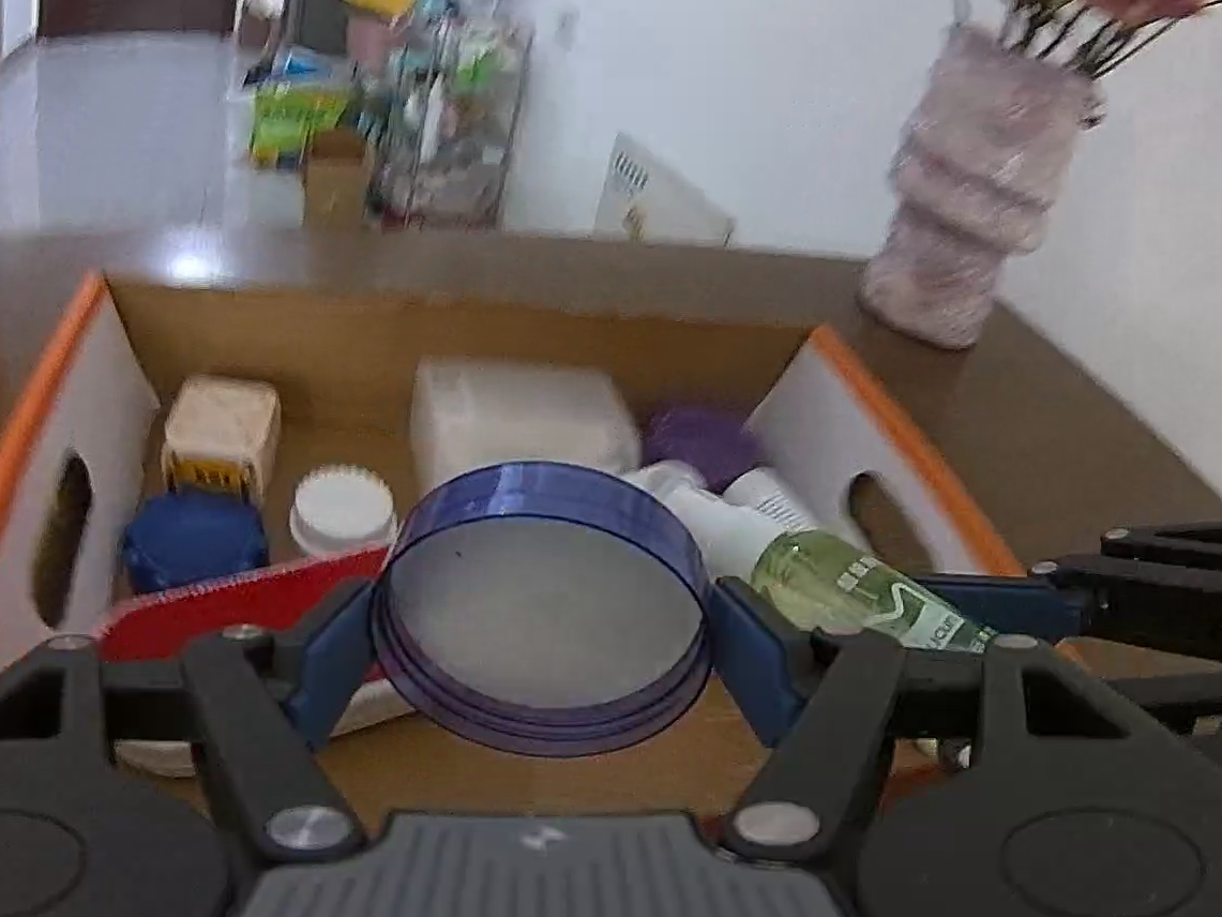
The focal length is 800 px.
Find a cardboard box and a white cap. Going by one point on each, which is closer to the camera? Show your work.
Cardboard box: at (334, 165), depth ≈ 194.9 cm
White cap: at (340, 513), depth ≈ 28.0 cm
Comparison: 28.0 < 194.9
Closer: white cap
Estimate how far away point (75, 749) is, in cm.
6.6
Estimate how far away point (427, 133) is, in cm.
195.7
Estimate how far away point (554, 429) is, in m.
0.310
